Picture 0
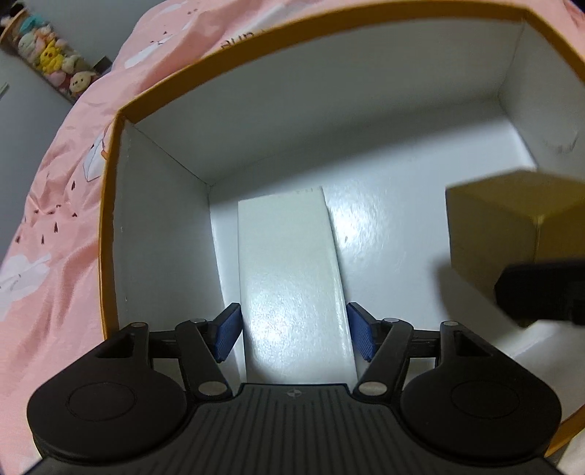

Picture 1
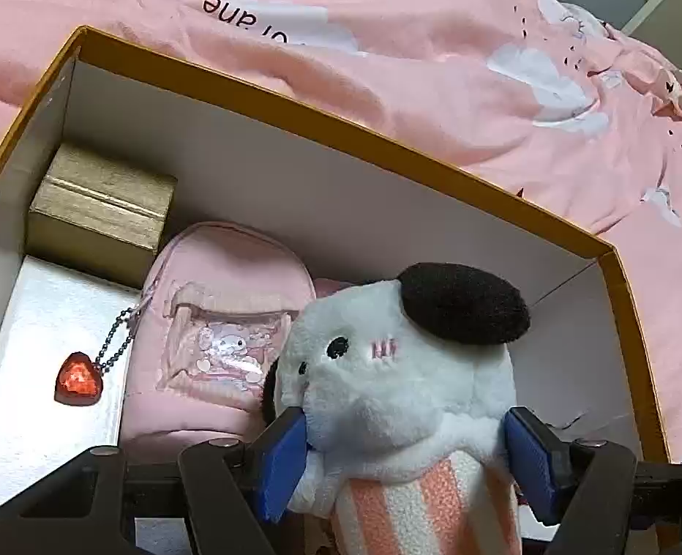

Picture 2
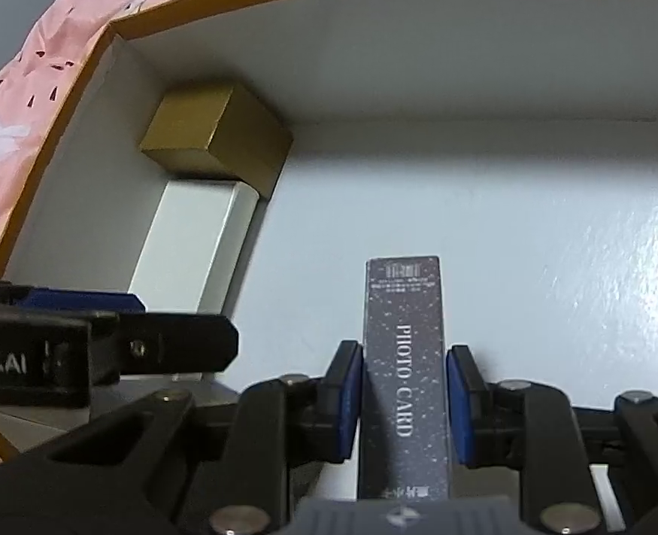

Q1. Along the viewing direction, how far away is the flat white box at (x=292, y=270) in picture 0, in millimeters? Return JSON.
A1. {"estimate_mm": 152}

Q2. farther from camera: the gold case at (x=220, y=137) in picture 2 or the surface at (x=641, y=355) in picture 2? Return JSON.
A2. {"estimate": "gold case at (x=220, y=137) in picture 2"}

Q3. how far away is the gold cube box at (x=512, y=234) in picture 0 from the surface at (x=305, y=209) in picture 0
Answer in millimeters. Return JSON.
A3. {"estimate_mm": 122}

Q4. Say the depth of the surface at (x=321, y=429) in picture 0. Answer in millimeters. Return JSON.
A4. {"estimate_mm": 46}

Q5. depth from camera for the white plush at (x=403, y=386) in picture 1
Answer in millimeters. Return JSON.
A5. {"estimate_mm": 127}

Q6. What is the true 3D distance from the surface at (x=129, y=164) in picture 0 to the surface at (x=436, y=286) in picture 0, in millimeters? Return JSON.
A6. {"estimate_mm": 214}

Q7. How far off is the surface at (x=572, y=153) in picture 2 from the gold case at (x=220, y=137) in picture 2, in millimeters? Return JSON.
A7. {"estimate_mm": 172}

